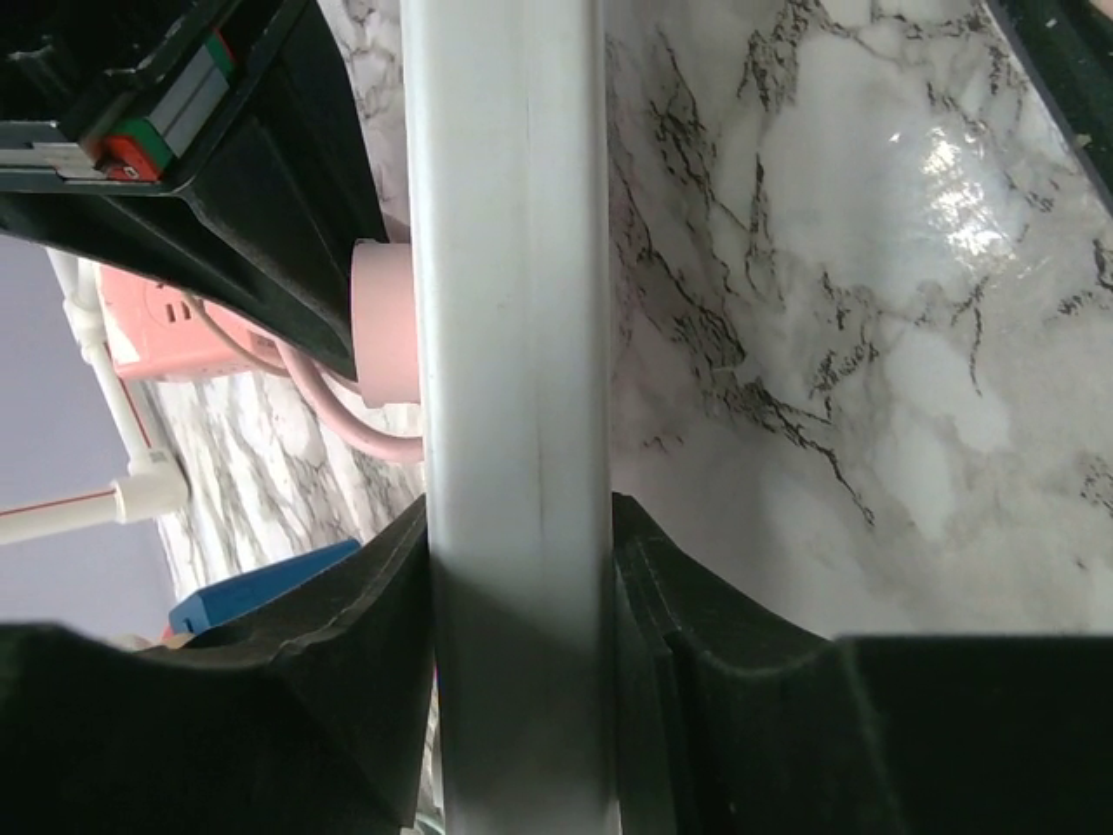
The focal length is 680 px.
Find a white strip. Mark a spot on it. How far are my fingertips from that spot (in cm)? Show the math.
Where the fingertips would meet: pixel (531, 511), depth ≈ 14.9 cm
White strip: pixel (505, 73), depth ≈ 9.5 cm
Forward = object depth - fingertip depth = 9.5 - 14.9 = -5.4 cm
Right of the fingertips ≈ -0.2 cm
Down from the fingertips ≈ -6.8 cm
Total distance = sqrt(forward^2 + right^2 + down^2) = sqrt((-5.4)^2 + (-0.2)^2 + (-6.8)^2) = 8.7 cm
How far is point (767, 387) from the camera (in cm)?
15.9
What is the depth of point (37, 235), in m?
0.145
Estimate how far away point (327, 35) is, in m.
0.139
